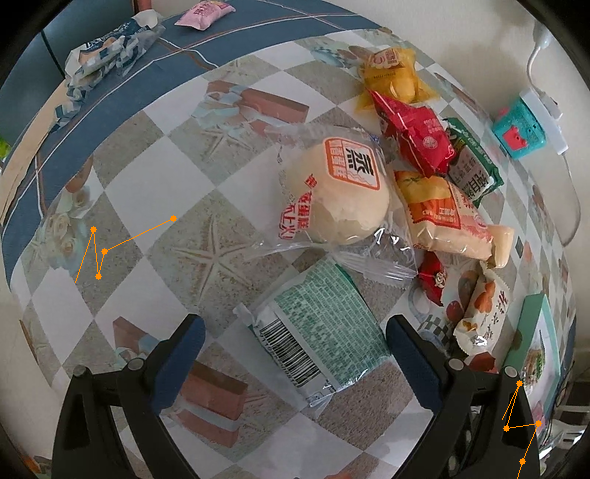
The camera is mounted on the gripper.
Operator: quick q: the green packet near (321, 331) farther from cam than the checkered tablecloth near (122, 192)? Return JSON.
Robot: {"result": false}
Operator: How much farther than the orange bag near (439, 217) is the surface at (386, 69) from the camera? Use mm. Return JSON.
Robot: {"result_mm": 23}
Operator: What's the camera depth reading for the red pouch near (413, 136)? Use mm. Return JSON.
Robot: {"result_mm": 112}
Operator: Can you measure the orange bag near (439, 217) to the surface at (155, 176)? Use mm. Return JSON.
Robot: {"result_mm": 181}
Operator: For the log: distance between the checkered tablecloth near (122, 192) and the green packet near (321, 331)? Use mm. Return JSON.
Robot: {"result_mm": 154}
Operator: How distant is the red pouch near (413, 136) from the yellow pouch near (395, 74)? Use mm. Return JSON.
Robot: {"result_mm": 80}
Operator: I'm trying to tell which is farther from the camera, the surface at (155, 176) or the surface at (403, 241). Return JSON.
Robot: {"result": "surface at (155, 176)"}
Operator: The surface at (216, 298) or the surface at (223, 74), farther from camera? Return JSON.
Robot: {"result": "surface at (223, 74)"}
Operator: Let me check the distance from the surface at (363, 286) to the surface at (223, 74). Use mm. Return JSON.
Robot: {"result_mm": 214}
